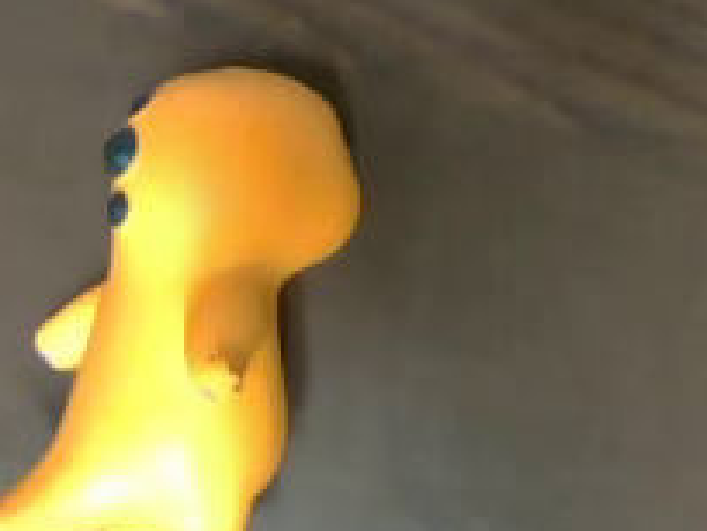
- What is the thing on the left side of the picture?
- It is a yellow-orange toy figure with a rounded head and stubby arms.
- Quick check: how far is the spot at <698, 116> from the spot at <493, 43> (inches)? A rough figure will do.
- Looks like 3 inches.
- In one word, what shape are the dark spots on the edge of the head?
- Oval
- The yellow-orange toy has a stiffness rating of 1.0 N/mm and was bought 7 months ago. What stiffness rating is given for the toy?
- 1.0 N/mm
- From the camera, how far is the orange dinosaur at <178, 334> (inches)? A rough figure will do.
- 11 inches, roughly.
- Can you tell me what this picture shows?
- A shiny yellow-orange toy figure with dark spots on its head lies on a dark grey-brown surface.
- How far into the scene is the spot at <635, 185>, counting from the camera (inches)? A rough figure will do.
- I'd estimate 14 inches.
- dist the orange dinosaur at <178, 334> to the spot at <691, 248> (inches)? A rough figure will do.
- Best guess: 7 inches.
